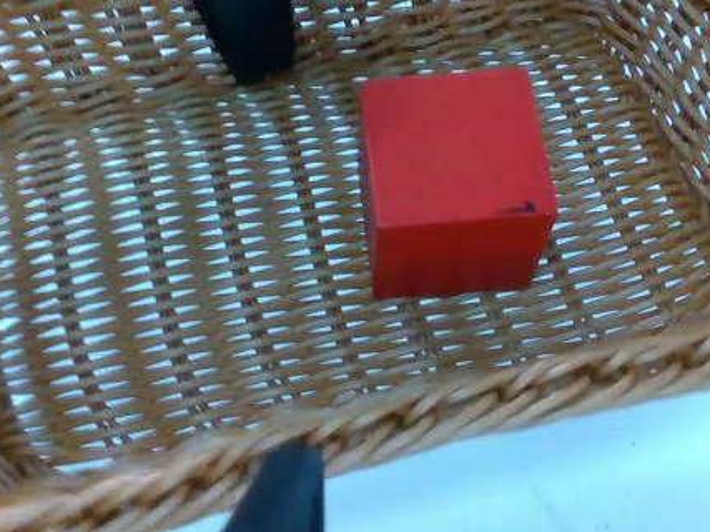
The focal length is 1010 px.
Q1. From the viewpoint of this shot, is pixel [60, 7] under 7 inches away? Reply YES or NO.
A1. NO

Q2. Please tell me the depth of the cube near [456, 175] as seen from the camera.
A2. It's roughly 11.8 inches from the lens.

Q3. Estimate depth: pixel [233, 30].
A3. The camera is 13.2 inches from pixel [233, 30].

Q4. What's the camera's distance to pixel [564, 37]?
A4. I'd say 15.6 inches.

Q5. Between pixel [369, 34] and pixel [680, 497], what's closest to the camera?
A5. It's pixel [369, 34].

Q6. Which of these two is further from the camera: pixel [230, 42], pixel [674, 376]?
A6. Pixel [230, 42] is further.

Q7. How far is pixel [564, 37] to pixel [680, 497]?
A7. Looks like 10.2 inches.

